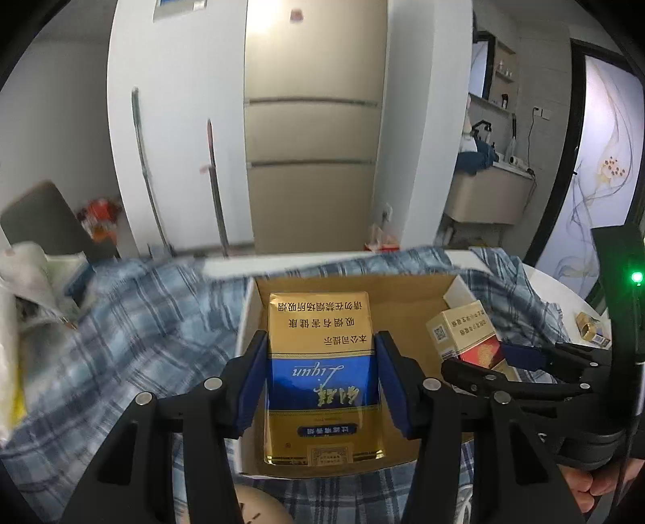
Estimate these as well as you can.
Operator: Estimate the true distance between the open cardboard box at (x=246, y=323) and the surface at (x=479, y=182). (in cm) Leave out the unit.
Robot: 144.1
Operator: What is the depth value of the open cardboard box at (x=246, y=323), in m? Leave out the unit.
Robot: 0.202
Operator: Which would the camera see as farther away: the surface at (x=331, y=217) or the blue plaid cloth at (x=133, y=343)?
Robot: surface at (x=331, y=217)
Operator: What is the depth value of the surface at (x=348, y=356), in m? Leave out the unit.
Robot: 0.112
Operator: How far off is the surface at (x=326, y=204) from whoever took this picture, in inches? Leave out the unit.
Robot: 40.5
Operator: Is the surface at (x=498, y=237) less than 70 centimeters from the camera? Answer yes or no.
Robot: no
